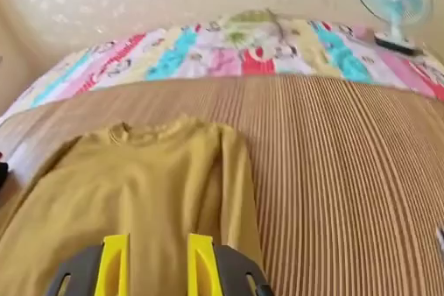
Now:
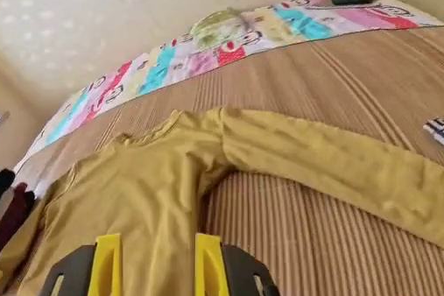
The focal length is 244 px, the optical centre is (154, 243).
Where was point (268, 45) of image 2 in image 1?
[301, 69]
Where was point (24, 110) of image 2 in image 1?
[18, 58]
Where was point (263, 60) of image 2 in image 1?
[293, 86]
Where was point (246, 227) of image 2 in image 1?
hidden
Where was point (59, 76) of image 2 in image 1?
[64, 31]
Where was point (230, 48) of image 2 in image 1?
[259, 56]
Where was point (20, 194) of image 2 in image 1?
out of view
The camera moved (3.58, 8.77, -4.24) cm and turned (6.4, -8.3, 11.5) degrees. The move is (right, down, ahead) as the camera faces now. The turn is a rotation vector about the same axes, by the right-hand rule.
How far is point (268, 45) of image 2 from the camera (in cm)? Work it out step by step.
Same point in image 1: (301, 69)
Lens distortion: too large to triangulate
Depth by eye ≈ 55.1 cm
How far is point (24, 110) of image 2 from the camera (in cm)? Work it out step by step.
Same point in image 1: (18, 58)
Lens distortion: too large to triangulate
Depth by eye ≈ 160.3 cm
